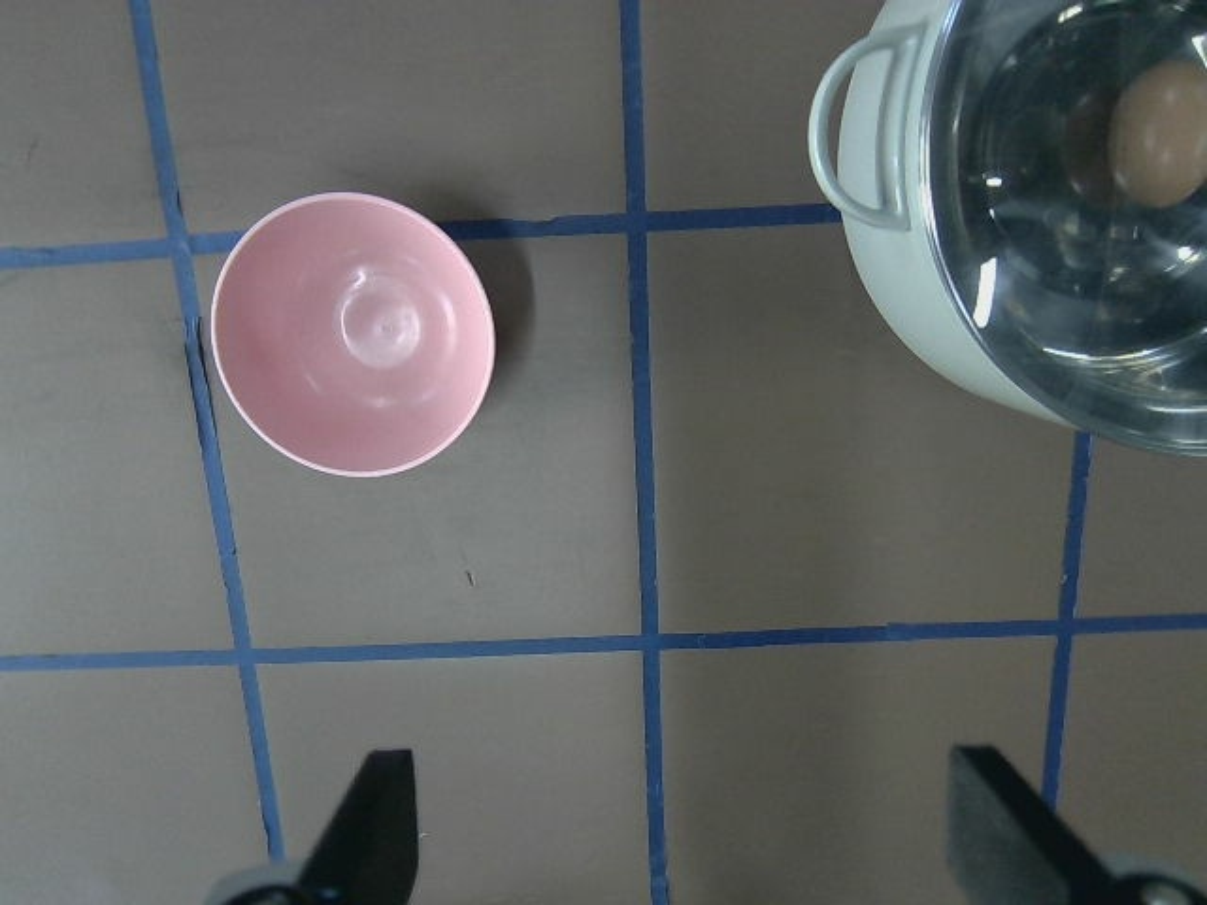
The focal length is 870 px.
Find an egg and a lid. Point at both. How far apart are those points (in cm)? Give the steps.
Egg: at (1158, 121), depth: about 36.2 cm
Lid: at (1066, 108), depth: about 38.2 cm
Offset in the image plane: about 3.1 cm
Depth offset = 38.2 - 36.2 = 2.0 cm
Straight-line distance = sqrt(offset in the image plane^2 + depth offset^2) = sqrt(3.1^2 + 2.0^2) = 3.7 cm
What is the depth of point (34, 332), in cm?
46.8
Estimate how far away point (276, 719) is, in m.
0.524
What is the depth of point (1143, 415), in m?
0.357
